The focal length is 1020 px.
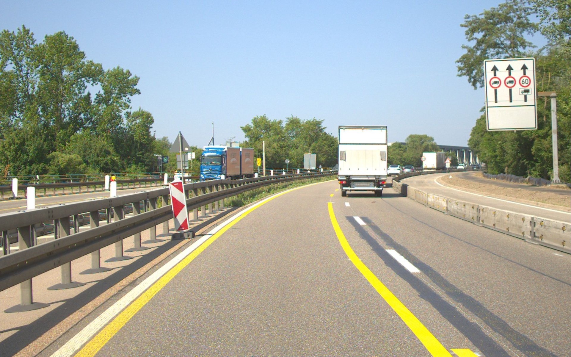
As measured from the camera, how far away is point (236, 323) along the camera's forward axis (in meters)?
9.68

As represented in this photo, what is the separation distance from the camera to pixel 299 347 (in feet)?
27.7

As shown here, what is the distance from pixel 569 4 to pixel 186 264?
174 ft

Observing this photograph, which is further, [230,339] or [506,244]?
[506,244]

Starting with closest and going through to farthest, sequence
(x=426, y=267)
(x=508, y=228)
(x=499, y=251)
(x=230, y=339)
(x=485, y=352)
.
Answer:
(x=485, y=352), (x=230, y=339), (x=426, y=267), (x=499, y=251), (x=508, y=228)

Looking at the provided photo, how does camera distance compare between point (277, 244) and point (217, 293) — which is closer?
point (217, 293)

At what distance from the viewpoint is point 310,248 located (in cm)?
1845

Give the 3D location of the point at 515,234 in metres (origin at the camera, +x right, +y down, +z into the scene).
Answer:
(5.01, 1.28, 22.02)

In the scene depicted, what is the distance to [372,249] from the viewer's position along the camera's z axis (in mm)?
18214

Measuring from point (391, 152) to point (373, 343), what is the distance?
39.0 meters

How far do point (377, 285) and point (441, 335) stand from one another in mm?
3781

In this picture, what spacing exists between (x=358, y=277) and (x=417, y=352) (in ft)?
17.5

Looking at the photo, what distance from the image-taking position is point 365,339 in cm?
884

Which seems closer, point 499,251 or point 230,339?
point 230,339

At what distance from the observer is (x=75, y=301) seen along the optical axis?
37.9ft

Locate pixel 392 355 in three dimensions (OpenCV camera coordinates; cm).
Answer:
(87, 143, 814)

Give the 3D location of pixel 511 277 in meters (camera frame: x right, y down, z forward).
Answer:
(3.10, 1.38, 13.87)

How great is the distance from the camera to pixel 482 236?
21.3m

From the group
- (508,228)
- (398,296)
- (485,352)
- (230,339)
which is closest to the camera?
(485,352)

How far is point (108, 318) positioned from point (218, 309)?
1.29 meters

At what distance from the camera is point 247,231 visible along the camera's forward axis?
22.8 meters

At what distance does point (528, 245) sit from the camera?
63.6 feet

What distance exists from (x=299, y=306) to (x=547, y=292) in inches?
127
